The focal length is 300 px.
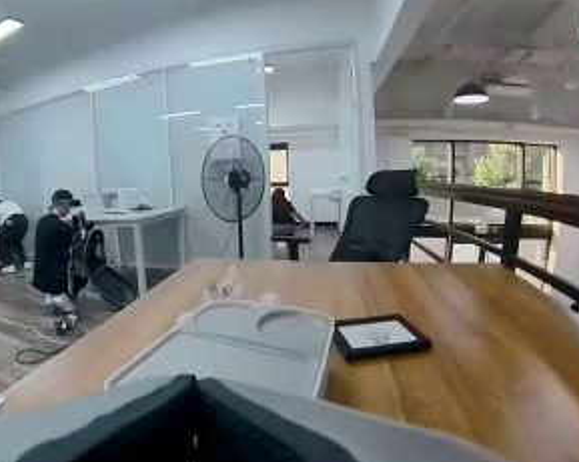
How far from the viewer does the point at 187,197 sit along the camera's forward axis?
2.97 m

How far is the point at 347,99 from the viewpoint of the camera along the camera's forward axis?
10.259ft

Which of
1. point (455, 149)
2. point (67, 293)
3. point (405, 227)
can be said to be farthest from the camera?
point (455, 149)

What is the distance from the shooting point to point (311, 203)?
4498 mm

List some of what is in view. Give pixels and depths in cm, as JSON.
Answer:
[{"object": "box", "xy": [235, 343], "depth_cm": 35.6}]

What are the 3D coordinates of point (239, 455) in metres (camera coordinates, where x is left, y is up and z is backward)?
(0.010, -0.064, -0.075)

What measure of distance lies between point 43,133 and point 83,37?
1.44 metres

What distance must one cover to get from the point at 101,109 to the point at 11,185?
7.234 ft

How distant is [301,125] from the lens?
395.1cm

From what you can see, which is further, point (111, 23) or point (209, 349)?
point (111, 23)

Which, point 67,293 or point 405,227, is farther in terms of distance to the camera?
point 67,293

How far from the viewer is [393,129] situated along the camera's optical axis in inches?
191.55

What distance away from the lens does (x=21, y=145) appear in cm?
316.2

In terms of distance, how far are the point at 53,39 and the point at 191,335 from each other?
4427 mm

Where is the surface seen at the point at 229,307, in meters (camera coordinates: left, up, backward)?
(0.088, -0.117, -0.449)

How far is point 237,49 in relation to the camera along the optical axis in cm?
273.8

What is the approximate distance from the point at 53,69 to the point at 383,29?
13.032 ft

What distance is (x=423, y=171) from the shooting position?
16.947 feet
